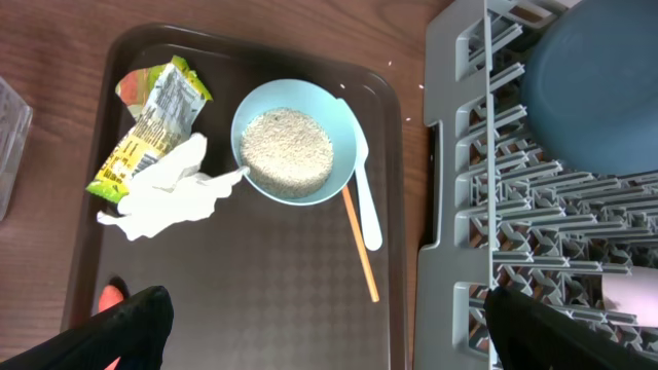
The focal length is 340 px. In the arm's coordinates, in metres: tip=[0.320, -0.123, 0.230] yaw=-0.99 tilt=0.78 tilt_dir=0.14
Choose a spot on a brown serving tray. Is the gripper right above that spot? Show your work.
Brown serving tray: pixel (257, 266)
Going straight down, the gripper lands at: (230, 275)
Error right in the image ≈ 0.024 m
Error up in the image ≈ 0.008 m
Image right, in the arm's axes = (cos(yaw), sin(yaw)) = (cos(-0.99), sin(-0.99)) = (0.549, -0.836)
Image up, in the arm's axes = (-sin(yaw), cos(yaw)) = (0.836, 0.549)
Move = error right × image right + error up × image up = 0.024 × (0.549, -0.836) + 0.008 × (0.836, 0.549) = (0.020, -0.016) m
New position = tip + move = (0.320, -0.123) + (0.020, -0.016) = (0.340, -0.139) m
Length of the move = √(0.020² + (-0.016)²) = 0.026 m
Lined up (within 0.02 m)? 0.026 ≥ 0.02, so no
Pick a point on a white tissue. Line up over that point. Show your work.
White tissue: pixel (172, 196)
Going straight down, the gripper lands at: (230, 275)
Error right in the image ≈ -0.055 m
Error up in the image ≈ 0.062 m
Image right, in the arm's axes = (cos(yaw), sin(yaw)) = (cos(-0.99), sin(-0.99)) = (0.549, -0.836)
Image up, in the arm's axes = (-sin(yaw), cos(yaw)) = (0.836, 0.549)
Move = error right × image right + error up × image up = -0.055 × (0.549, -0.836) + 0.062 × (0.836, 0.549) = (0.022, 0.080) m
New position = tip + move = (0.320, -0.123) + (0.022, 0.080) = (0.342, -0.043) m
Length of the move = √(0.022² + 0.080²) = 0.083 m
Already lined up (within 0.02 m)? 0.083 ≥ 0.02, so no
